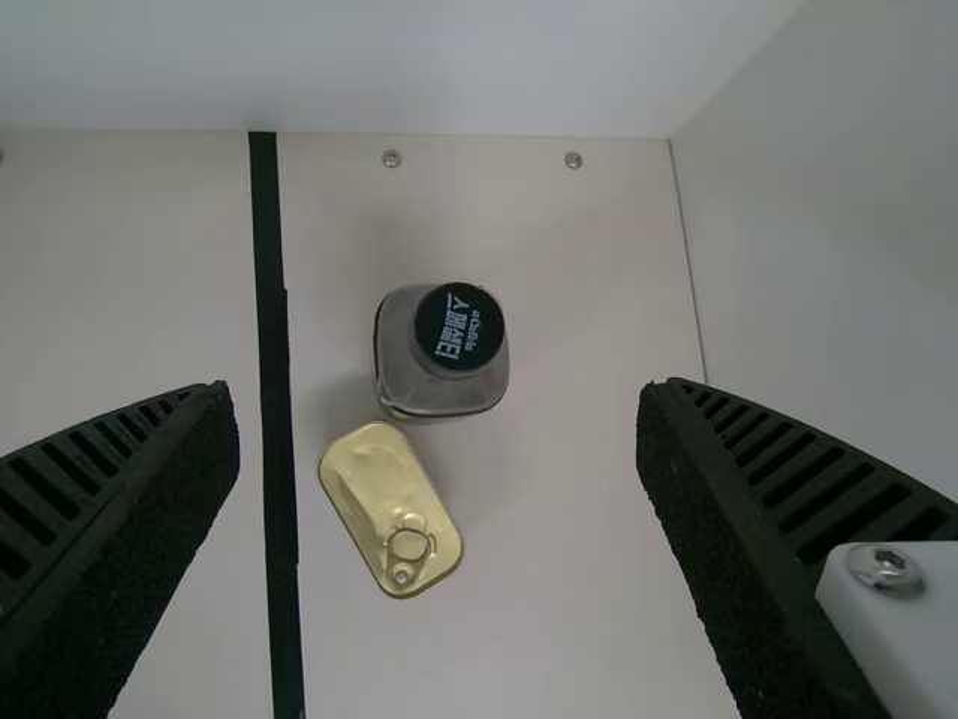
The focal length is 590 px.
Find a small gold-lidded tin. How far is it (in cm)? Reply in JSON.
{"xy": [374, 480], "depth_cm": 34.1}
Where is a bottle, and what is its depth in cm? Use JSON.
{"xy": [440, 348], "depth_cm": 24.1}
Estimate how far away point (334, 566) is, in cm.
37.2
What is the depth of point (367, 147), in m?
0.42
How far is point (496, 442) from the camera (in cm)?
40.6
